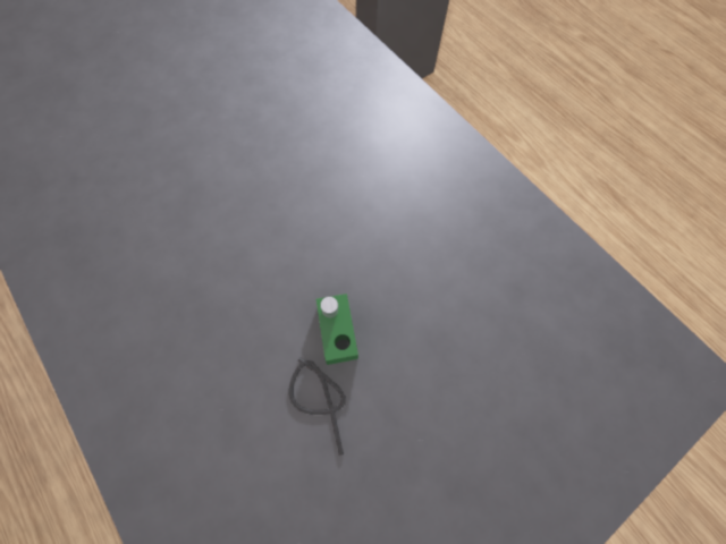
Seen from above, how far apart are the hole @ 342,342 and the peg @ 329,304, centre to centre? 4.7 cm
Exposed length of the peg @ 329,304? 2.3 cm
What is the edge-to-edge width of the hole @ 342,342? 2.2 cm
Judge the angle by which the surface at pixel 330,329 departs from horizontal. 0 deg
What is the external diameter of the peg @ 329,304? 2.2 cm
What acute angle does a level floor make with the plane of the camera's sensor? 22 deg
